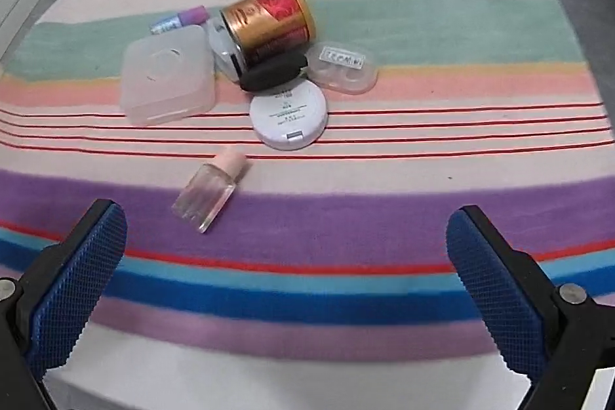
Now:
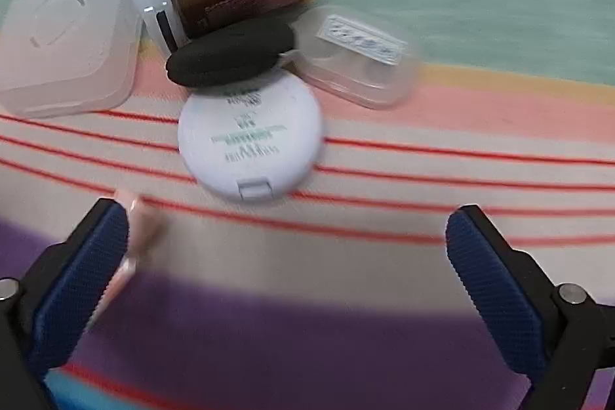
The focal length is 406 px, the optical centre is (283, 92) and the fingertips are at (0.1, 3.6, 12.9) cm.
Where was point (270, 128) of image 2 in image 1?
[299, 107]
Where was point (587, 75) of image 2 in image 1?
[490, 59]
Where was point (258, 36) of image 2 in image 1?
[287, 61]
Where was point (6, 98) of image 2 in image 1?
[134, 113]
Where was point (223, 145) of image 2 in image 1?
[276, 118]
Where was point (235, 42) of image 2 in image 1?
[275, 66]
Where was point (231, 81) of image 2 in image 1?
[275, 85]
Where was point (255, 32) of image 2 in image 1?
[285, 59]
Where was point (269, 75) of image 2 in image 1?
[295, 80]
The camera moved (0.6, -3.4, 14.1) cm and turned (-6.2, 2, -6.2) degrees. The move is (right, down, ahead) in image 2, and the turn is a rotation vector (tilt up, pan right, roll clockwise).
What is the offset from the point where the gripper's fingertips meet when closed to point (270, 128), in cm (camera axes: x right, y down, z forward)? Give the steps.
Match in image 1: (299, 107)
Lens distortion: small
With the camera's turn undone = (299, 107) rotated by (6.2, -2, 6.2) degrees = (286, 64)
Parallax in y = 64 - 128 = -64 px
Pixels from centre = 64 - 92 = -28 px
Depth = (focal length × move down - pixels from centre × move ahead) / parallax = (406 × (-3.4) - (-28) × 14.1) / (-64) = (-1380.4 - (-394.8)) / (-64) = -985.6 / (-64) = 15.4 cm
Right of the camera = (x - centre x) × depth / focal length = (270 - 283) × 15.4 / 406 = -0.5 cm
Down from the camera = (y - centre y) × depth / focal length = (128 - 92) × 15.4 / 406 = 1.4 cm
Offset = (right, down, depth) - fingertips = (-0.5, 1.4, 15.4) - (0.1, 3.6, 12.9) = (-0.6, -2.2, 2.5) cm
Between the fingers? no
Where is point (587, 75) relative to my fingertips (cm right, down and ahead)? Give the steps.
Match in image 1: (490, 59)
Lens distortion: too large to triangulate
Estimated depth ≈ 16.7 cm
Right of the camera ≈ 15.8 cm
Down from the camera ≈ -0.9 cm
Offset = (right, down, depth) - fingertips = (15.8, -0.9, 16.7) - (0.1, 3.6, 12.9) = (15.7, -4.5, 3.8) cm
Between the fingers? no
